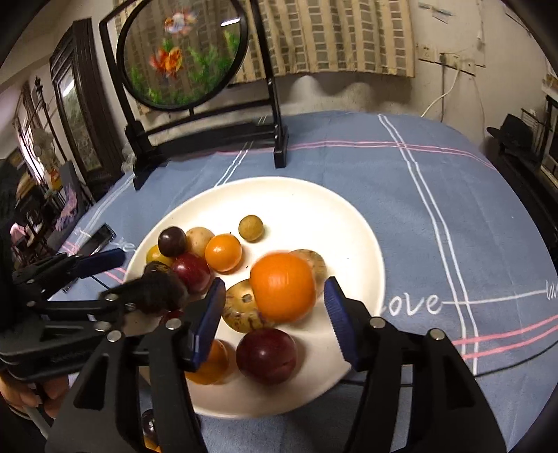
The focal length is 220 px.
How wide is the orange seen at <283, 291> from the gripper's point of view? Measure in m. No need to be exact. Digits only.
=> 0.04
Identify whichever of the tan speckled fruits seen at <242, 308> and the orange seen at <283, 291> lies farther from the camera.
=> tan speckled fruits
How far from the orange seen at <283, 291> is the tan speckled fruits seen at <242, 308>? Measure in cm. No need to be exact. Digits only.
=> 4
